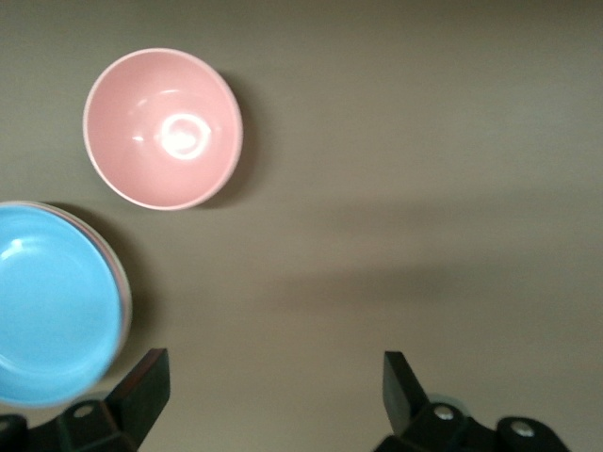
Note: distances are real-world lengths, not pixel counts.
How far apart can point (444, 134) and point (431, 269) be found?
140 millimetres

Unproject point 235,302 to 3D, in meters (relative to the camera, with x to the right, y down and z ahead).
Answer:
(-0.074, 0.081, 0.393)

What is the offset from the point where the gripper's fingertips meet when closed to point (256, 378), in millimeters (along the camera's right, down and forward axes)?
(-42, 108, 241)

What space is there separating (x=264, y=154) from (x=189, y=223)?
0.106m

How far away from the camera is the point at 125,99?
0.337m

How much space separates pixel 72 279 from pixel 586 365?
563 millimetres

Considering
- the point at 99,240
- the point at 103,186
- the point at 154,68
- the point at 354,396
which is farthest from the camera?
the point at 354,396

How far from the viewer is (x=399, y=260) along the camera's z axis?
1.254 feet

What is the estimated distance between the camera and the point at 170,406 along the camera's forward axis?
41.1 cm

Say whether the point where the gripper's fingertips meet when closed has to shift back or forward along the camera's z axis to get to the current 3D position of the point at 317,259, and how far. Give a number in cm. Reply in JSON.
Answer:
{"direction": "forward", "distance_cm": 22.0}

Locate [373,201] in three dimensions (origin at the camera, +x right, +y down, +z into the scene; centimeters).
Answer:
(7.1, -2.6, 37.5)

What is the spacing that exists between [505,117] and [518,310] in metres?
0.204

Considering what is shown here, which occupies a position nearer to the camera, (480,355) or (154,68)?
(154,68)

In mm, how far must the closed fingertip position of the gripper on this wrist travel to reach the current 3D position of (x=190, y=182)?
239

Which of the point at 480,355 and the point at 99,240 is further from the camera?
the point at 480,355

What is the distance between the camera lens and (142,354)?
1.323 feet

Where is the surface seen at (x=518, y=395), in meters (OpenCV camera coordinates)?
(0.241, 0.188, 0.405)

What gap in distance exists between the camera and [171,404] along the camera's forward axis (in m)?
0.411

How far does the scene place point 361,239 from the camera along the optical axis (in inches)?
14.96

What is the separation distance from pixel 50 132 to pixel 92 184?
66mm

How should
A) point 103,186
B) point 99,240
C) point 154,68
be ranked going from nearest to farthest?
point 154,68 < point 99,240 < point 103,186

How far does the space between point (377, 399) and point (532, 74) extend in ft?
1.236

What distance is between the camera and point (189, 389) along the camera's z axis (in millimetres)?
408

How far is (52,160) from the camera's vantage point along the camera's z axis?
373 mm

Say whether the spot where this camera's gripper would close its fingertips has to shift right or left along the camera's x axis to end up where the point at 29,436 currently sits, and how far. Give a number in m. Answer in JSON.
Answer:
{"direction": "left", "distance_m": 0.066}

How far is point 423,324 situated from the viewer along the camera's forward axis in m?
0.392

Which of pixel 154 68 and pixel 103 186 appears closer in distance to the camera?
pixel 154 68
